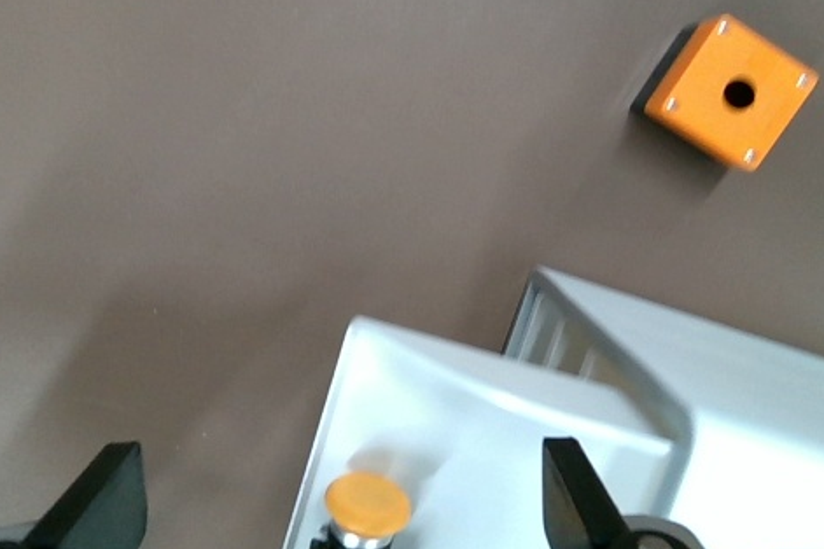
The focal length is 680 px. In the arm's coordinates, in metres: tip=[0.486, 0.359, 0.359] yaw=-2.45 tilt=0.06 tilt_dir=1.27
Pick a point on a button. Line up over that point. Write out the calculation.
Button: pixel (366, 504)
Going straight down, the gripper lands at: (394, 213)
Offset right in the image ≈ -0.004 m
Offset up in the image ≈ -0.091 m
Image right, in the arm's axes = (cos(yaw), sin(yaw)) = (cos(-2.45), sin(-2.45)) = (-0.770, -0.638)
Image up, in the arm's axes = (-sin(yaw), cos(yaw)) = (0.638, -0.770)
Move = offset right * image right + offset up * image up = -0.004 * (-0.770, -0.638) + (-0.091) * (0.638, -0.770) = (-0.055, 0.073) m
Target = tip + move = (0.486, 0.359) + (-0.055, 0.073) = (0.431, 0.432) m
Length of the move = sqrt((-0.055)^2 + 0.073^2) = 0.091 m
Lined up to begin with (within 0.02 m)? 0.091 >= 0.02, so no
